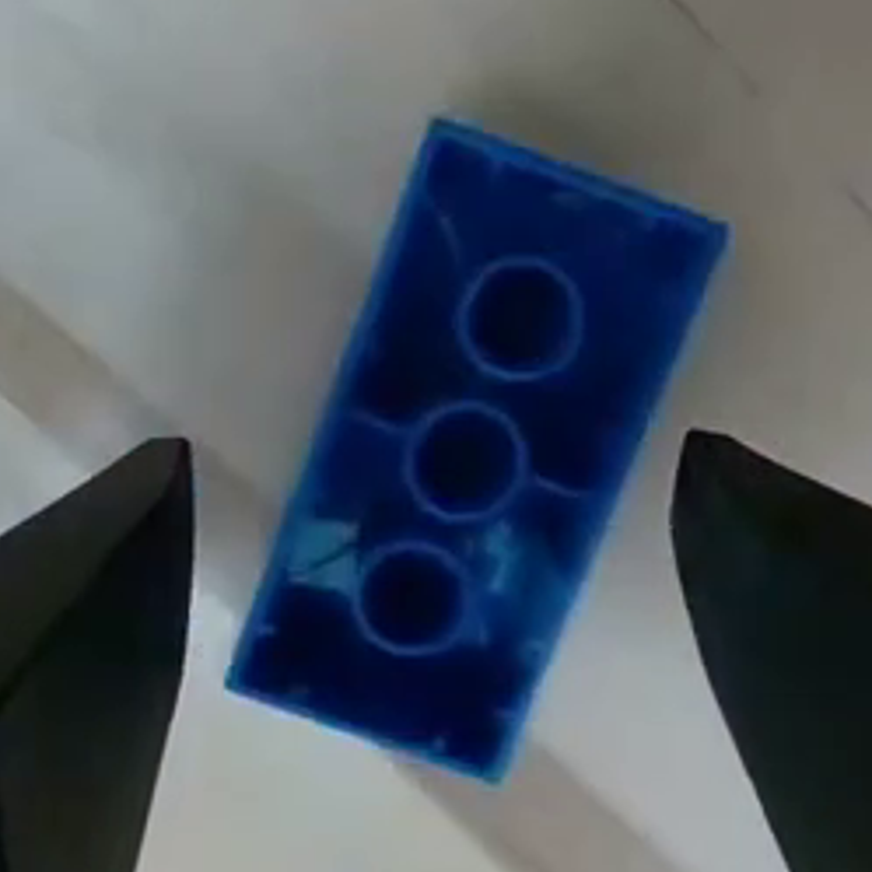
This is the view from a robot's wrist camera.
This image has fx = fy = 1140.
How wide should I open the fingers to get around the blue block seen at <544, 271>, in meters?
0.032 m
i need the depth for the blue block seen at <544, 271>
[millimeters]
117 mm
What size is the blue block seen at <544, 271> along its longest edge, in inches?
2.5 in
